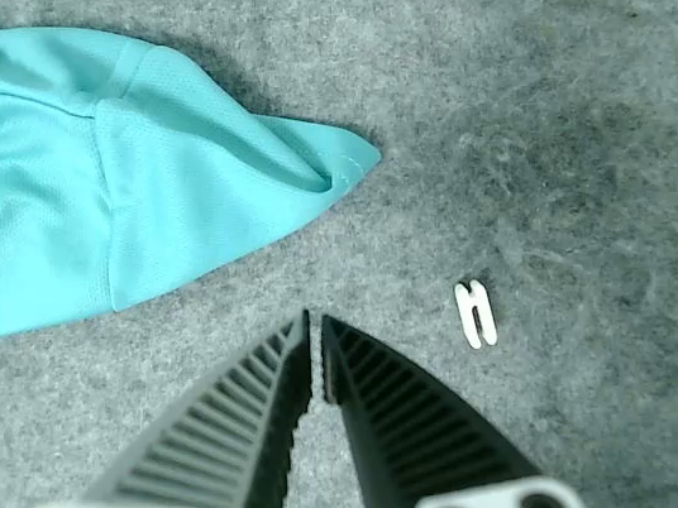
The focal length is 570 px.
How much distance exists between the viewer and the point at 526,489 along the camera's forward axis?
77 mm

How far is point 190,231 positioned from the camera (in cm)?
17.7

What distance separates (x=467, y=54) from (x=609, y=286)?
86 millimetres

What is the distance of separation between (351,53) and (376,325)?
0.291 feet

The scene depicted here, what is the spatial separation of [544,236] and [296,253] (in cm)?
8.0

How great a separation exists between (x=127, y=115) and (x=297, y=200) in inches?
2.20

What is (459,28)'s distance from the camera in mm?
176

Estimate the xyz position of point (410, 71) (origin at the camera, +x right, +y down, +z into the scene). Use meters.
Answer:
(0.023, -0.058, 0.179)

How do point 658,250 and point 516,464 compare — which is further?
point 658,250

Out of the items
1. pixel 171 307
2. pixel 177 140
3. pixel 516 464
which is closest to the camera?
pixel 516 464

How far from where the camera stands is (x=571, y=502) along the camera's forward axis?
0.241 ft

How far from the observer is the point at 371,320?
190 millimetres

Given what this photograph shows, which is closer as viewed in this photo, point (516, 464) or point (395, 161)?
point (516, 464)

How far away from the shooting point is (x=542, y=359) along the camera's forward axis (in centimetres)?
18.5

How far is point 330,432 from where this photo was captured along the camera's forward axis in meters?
0.20

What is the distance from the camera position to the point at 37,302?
0.19 m

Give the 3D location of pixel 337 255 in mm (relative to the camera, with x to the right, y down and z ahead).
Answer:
(-1, 1, 189)

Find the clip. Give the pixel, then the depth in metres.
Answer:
(474,315), 0.186 metres
